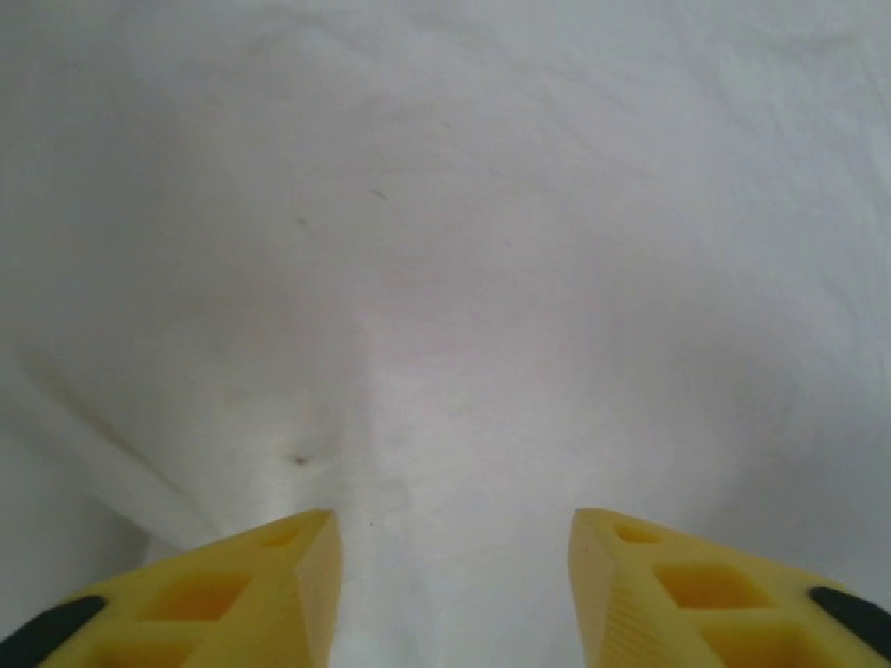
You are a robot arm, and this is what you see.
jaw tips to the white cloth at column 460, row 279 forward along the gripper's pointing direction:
0.112 m.
